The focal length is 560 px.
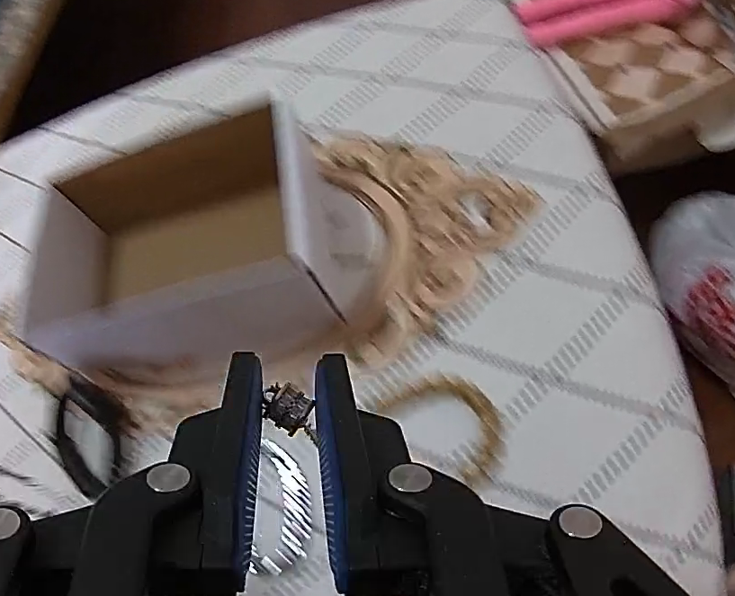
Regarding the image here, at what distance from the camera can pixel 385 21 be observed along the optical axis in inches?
16.43

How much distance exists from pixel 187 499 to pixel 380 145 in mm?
315

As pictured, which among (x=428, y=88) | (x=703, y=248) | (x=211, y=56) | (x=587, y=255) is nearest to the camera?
(x=587, y=255)

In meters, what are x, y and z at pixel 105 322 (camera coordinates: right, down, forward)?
(-0.136, 0.015, 0.269)

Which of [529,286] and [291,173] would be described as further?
[529,286]

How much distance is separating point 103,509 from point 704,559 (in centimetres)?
26.4

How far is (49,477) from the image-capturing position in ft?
1.007

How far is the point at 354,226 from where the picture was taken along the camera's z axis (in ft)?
1.108

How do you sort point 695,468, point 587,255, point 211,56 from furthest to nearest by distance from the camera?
point 211,56
point 587,255
point 695,468

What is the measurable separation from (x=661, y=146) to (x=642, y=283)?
439 mm

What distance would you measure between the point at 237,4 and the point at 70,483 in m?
1.336

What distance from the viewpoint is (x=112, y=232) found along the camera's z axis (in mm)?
382

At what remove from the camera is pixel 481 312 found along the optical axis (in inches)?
11.61

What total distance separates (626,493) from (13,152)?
1.975 feet

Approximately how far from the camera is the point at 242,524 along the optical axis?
3.05 inches

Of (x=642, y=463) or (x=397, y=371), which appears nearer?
(x=642, y=463)

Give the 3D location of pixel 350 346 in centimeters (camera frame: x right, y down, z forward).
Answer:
(-0.9, 2.7, 30.5)

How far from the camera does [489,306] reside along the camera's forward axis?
295 millimetres

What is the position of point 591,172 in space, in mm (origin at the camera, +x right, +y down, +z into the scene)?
(139, -72, 314)

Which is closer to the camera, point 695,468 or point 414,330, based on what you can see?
point 695,468

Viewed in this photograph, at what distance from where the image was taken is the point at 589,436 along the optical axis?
0.829 feet

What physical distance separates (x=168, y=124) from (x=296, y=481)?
312 mm

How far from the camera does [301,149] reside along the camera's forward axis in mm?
311
